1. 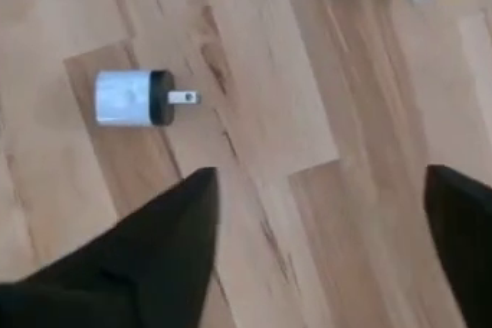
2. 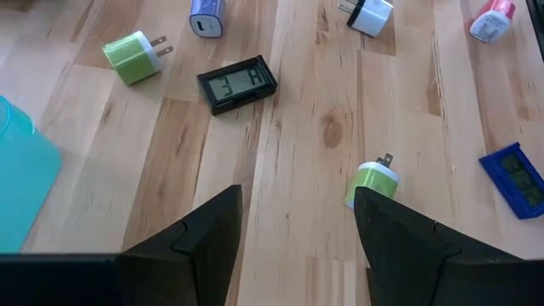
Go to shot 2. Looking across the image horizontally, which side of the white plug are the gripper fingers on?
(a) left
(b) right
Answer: (a) left
